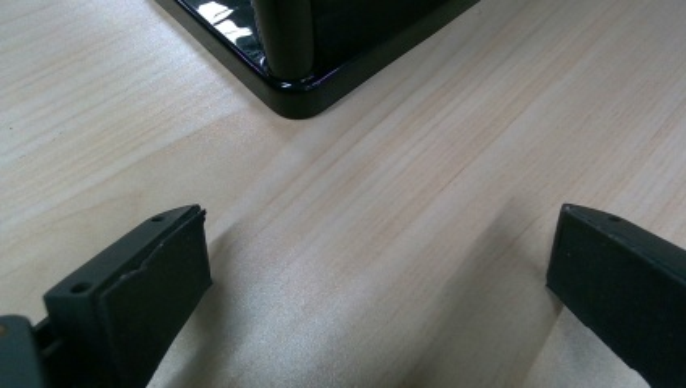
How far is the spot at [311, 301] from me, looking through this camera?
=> 9.4 cm
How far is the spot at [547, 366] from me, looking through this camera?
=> 8.8 cm
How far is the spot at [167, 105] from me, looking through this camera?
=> 12.3 cm
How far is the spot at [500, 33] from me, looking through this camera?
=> 14.1 cm
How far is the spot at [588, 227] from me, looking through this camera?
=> 7.3 cm
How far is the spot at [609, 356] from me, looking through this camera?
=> 8.9 cm
